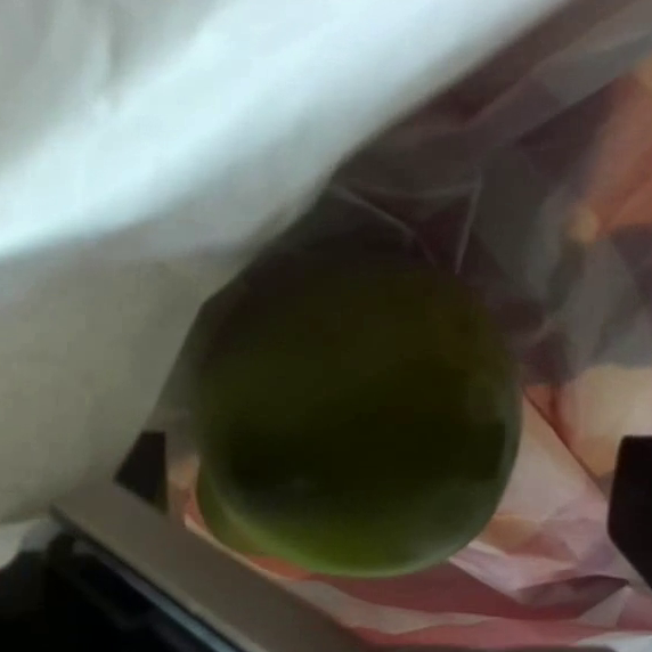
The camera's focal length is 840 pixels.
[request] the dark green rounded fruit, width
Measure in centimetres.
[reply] approx. 6.1 cm
